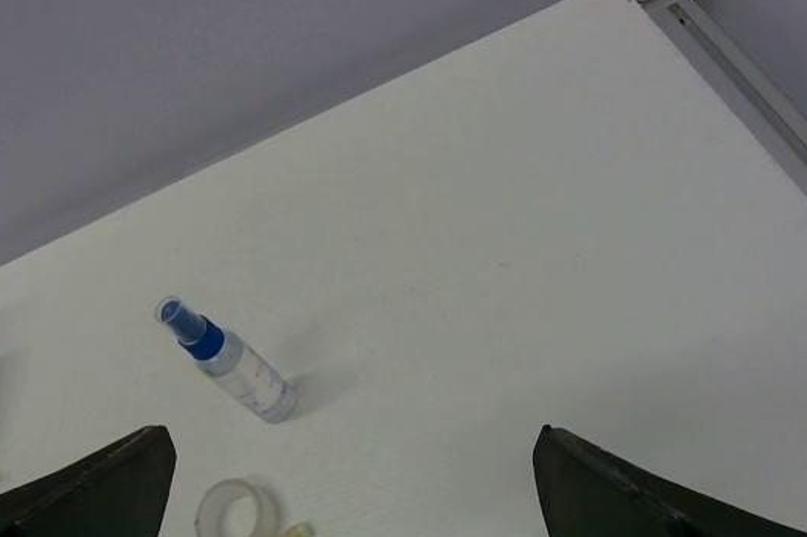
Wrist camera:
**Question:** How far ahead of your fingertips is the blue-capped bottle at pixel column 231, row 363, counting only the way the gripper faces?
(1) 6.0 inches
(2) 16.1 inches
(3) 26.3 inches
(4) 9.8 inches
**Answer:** 1

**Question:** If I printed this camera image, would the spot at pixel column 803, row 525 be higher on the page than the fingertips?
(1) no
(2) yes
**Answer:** 1

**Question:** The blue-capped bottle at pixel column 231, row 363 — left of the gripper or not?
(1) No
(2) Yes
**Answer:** 2

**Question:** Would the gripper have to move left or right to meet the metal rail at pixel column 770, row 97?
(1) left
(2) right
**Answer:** 2

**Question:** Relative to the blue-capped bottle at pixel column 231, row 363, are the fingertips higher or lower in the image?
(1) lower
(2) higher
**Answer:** 1

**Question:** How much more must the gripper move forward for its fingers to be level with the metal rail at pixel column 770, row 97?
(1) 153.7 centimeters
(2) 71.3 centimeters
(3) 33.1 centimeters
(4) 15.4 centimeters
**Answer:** 3

